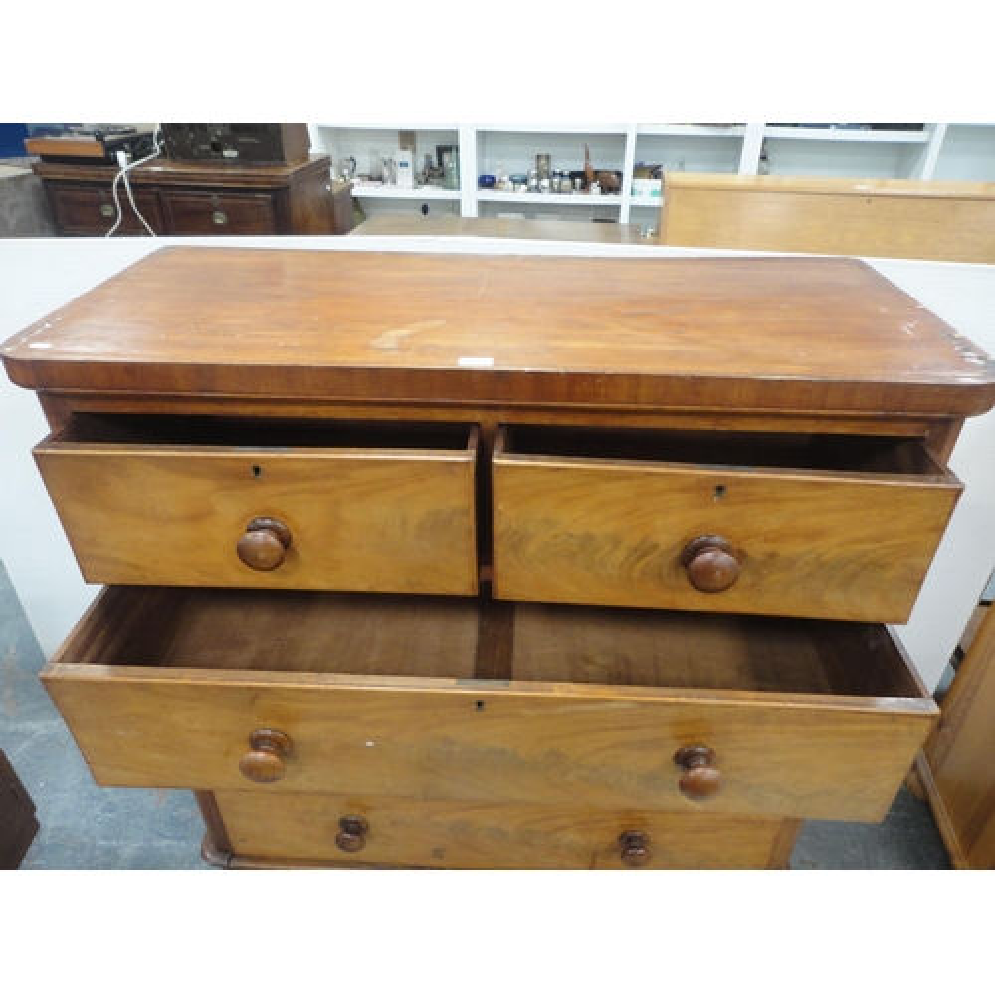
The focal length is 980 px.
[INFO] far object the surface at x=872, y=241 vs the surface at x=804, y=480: The surface at x=872, y=241.
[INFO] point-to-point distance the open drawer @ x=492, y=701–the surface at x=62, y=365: 58.3 cm.
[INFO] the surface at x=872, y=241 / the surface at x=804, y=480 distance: 76.1 cm.
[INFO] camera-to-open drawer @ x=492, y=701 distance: 107.0 cm.
